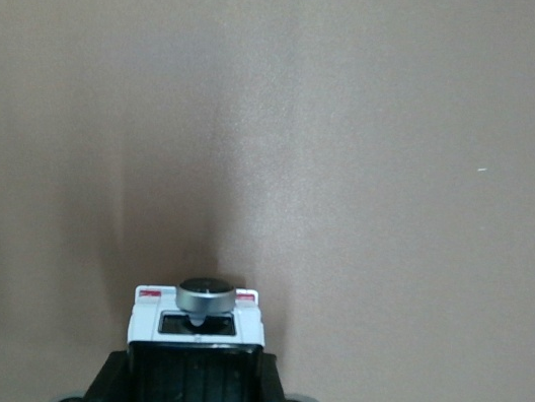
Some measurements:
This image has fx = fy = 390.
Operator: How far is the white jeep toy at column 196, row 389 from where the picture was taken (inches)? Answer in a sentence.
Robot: The white jeep toy at column 196, row 389 sits 4.9 in from the camera.
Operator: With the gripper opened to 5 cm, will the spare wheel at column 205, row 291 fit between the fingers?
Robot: yes
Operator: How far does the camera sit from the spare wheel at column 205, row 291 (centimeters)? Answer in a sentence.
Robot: From the lens, the spare wheel at column 205, row 291 is about 13.8 cm away.
